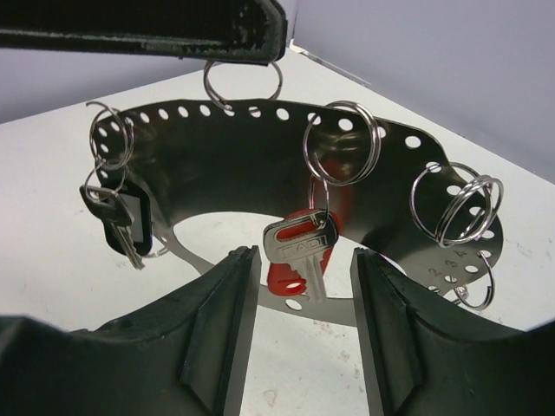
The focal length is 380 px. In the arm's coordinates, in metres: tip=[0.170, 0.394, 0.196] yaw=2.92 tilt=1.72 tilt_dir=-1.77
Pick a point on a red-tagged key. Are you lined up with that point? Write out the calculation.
Red-tagged key: pixel (286, 283)
Going straight down, the gripper lands at: (305, 253)
Error right in the picture: about -0.006 m
Error up in the picture: about -0.011 m
Picture right, in the arm's axes = (cos(yaw), sin(yaw)) = (cos(2.92), sin(2.92)) = (-0.976, 0.220)
Picture up, in the arm's axes = (-sin(yaw), cos(yaw)) = (-0.220, -0.976)
Move = error right * picture right + error up * picture up = -0.006 * (-0.976, 0.220) + (-0.011) * (-0.220, -0.976) = (0.008, 0.009) m
Goal = tip + move = (0.170, 0.394) + (0.008, 0.009) = (0.178, 0.403) m
Distance to move = sqrt(0.008^2 + 0.009^2) = 0.012 m
Lined up (within 0.02 m)? 0.012 < 0.02, so yes
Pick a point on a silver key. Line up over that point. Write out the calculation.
Silver key: pixel (298, 251)
Going straight down, the gripper lands at: (305, 253)
Error right in the picture: about -0.004 m
Error up in the picture: about -0.009 m
Picture right, in the arm's axes = (cos(yaw), sin(yaw)) = (cos(2.92), sin(2.92)) = (-0.976, 0.220)
Picture up, in the arm's axes = (-sin(yaw), cos(yaw)) = (-0.220, -0.976)
Move = error right * picture right + error up * picture up = -0.004 * (-0.976, 0.220) + (-0.009) * (-0.220, -0.976) = (0.006, 0.008) m
Goal = tip + move = (0.170, 0.394) + (0.006, 0.008) = (0.176, 0.402) m
Distance to move = sqrt(0.006^2 + 0.008^2) = 0.010 m
Lined up to begin with (within 0.02 m)? 0.010 < 0.02, so yes
